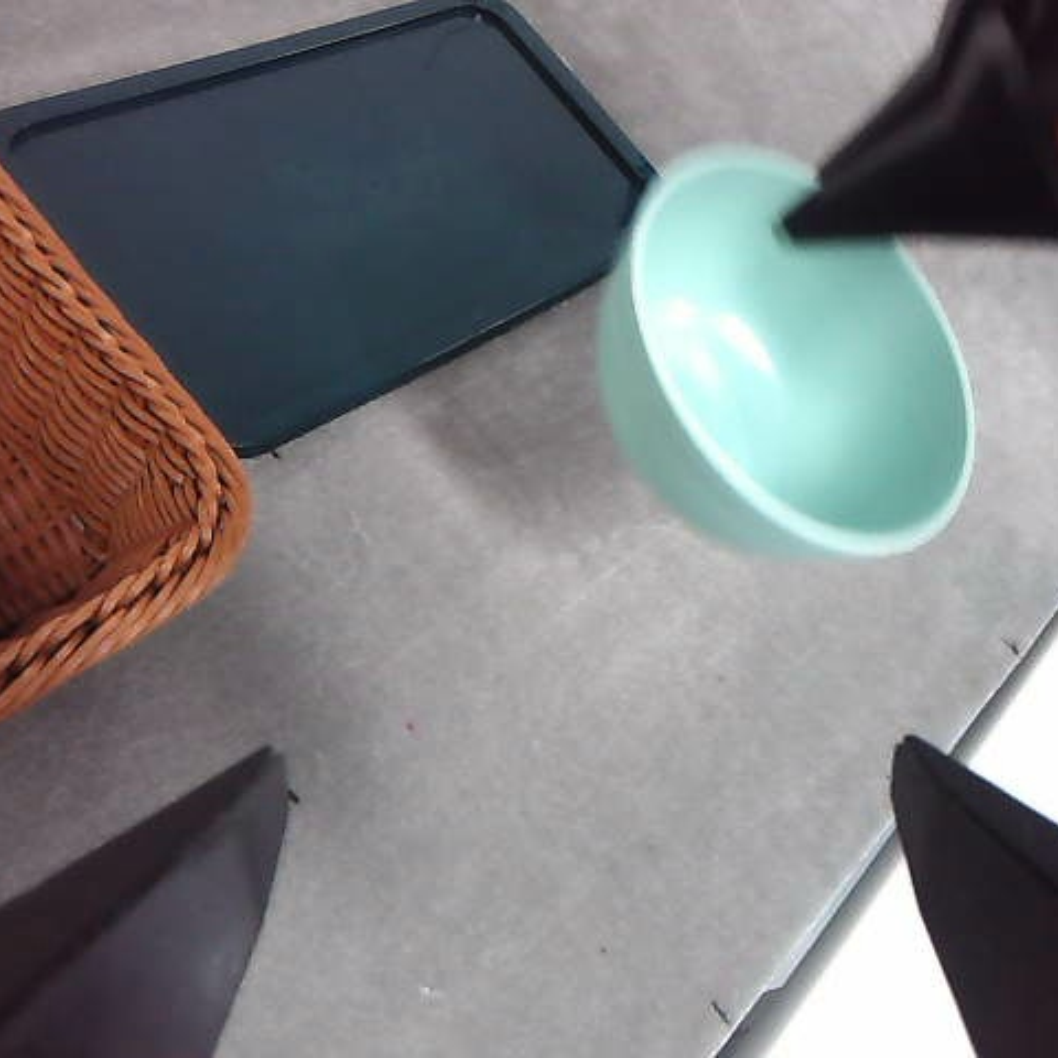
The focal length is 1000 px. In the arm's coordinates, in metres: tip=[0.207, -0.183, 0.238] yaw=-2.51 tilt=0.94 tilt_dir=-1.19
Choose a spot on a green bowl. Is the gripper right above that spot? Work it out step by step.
Green bowl: pixel (785, 386)
Spot straight below the gripper: (365, 988)
Error right in the image ≈ 0.119 m
Error up in the image ≈ 0.199 m
Image right, in the arm's axes = (cos(yaw), sin(yaw)) = (cos(-2.51), sin(-2.51)) = (-0.807, -0.590)
Image up, in the arm's axes = (-sin(yaw), cos(yaw)) = (0.590, -0.807)
Move = error right · image right + error up · image up = 0.119 · (-0.807, -0.590) + 0.199 · (0.590, -0.807) = (0.021, -0.231) m
New position = tip + move = (0.207, -0.183) + (0.021, -0.231) = (0.228, -0.414) m
Length of the move = √(0.021² + (-0.231)²) = 0.232 m
Lined up (within 0.02 m)? 0.232 ≥ 0.02, so no
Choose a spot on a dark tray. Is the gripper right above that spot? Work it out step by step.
Dark tray: pixel (320, 210)
Spot straight below the gripper: (365, 988)
Error right in the image ≈ -0.055 m
Error up in the image ≈ 0.288 m
Image right, in the arm's axes = (cos(yaw), sin(yaw)) = (cos(-2.51), sin(-2.51)) = (-0.807, -0.590)
Image up, in the arm's axes = (-sin(yaw), cos(yaw)) = (0.590, -0.807)
Move = error right · image right + error up · image up = -0.055 · (-0.807, -0.590) + 0.288 · (0.590, -0.807) = (0.214, -0.200) m
New position = tip + move = (0.207, -0.183) + (0.214, -0.200) = (0.421, -0.383) m
Length of the move = √(0.214² + (-0.200)²) = 0.293 m
Lined up (within 0.02 m)? 0.293 ≥ 0.02, so no
